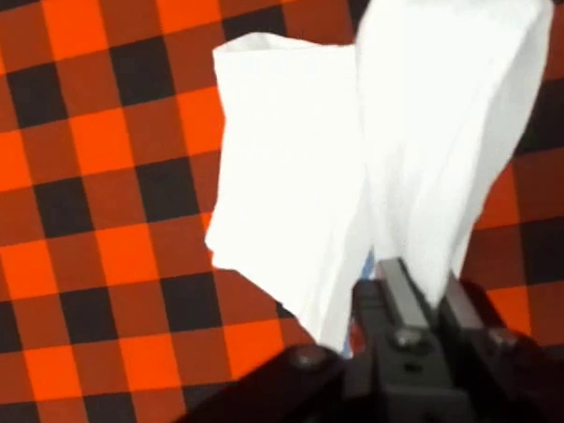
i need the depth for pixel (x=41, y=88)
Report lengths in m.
0.478 meters.
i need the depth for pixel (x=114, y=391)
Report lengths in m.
0.514 meters.
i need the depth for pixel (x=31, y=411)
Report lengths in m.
0.534 meters.
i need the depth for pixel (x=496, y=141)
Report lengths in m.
0.161 meters.
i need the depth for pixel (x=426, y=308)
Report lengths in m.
0.147 meters.
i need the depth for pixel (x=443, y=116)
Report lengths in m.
0.161 meters.
